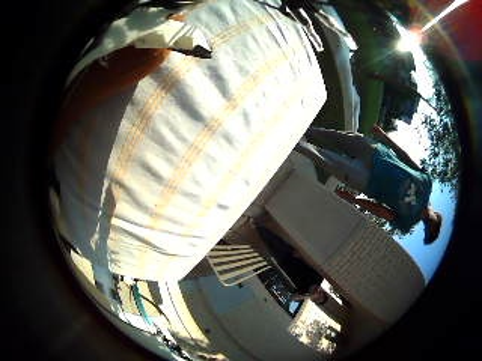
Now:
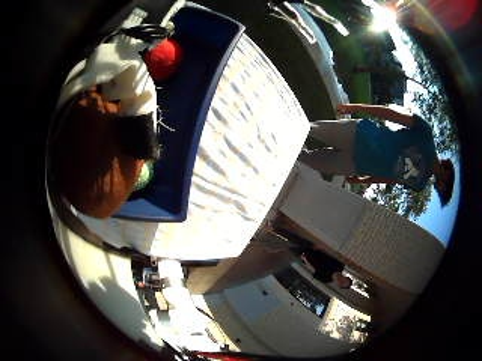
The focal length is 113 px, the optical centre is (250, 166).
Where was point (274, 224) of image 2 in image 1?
[257, 222]
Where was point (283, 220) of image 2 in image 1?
[267, 219]
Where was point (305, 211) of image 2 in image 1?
[292, 214]
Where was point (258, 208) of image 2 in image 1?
[189, 243]
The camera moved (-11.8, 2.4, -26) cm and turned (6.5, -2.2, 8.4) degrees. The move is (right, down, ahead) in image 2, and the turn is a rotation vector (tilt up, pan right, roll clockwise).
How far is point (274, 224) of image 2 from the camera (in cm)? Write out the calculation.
In image 1: (257, 222)
Lens distortion: too large to triangulate
Depth ≈ 197.2 cm
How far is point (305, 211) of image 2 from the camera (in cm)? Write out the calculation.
In image 1: (292, 214)
Lens distortion: too large to triangulate
Depth ≈ 155.6 cm
